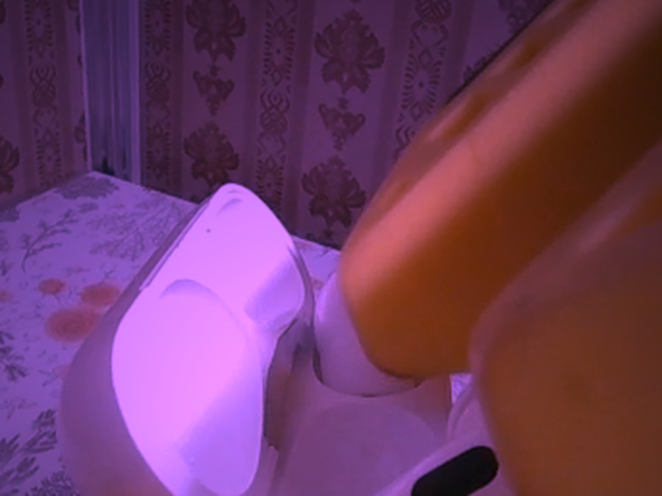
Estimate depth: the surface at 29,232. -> 25.3 inches
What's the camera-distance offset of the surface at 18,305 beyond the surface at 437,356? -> 18.4 inches
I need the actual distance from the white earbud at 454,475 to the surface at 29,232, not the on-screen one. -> 25.1 inches
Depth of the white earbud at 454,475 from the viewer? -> 2.6 inches
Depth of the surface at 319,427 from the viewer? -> 3.2 inches
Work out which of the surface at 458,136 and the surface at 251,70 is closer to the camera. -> the surface at 458,136
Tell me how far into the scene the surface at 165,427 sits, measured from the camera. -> 2.7 inches
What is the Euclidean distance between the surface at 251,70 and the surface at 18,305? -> 12.3 inches
